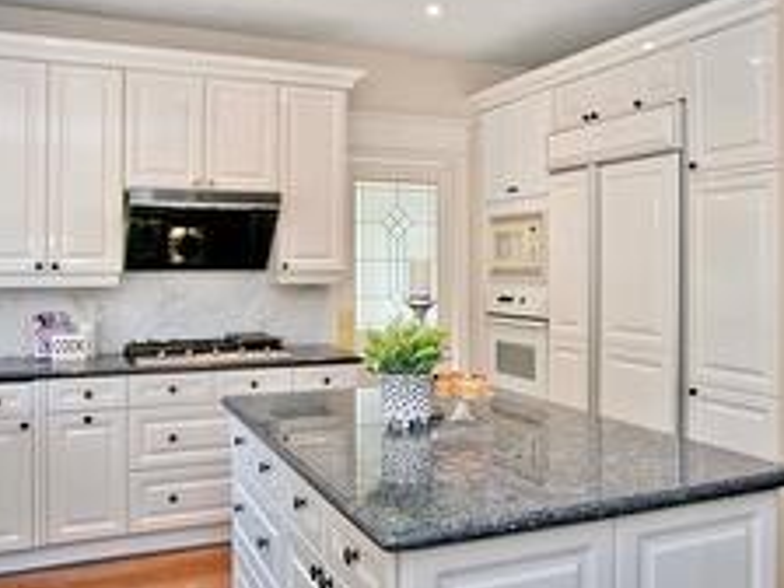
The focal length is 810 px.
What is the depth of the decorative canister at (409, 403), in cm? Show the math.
Edge pixels: (406, 373), (406, 433)
True size: about 17.0 cm
Size in pixels = 433 - 373 = 60 px
Distance = focal length * true size / size in pixels = 810 * 17.0 / 60 = 229.5 cm
